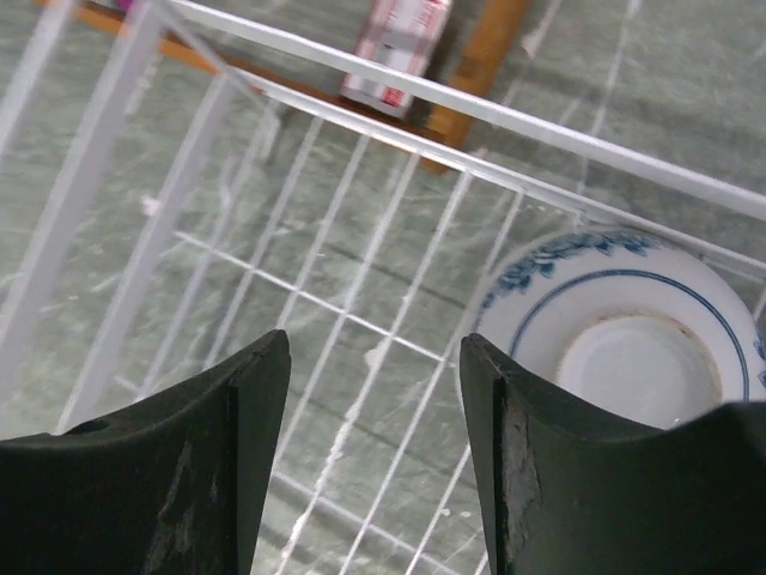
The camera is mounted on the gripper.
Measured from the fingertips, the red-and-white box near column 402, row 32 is 17.9 cm away.
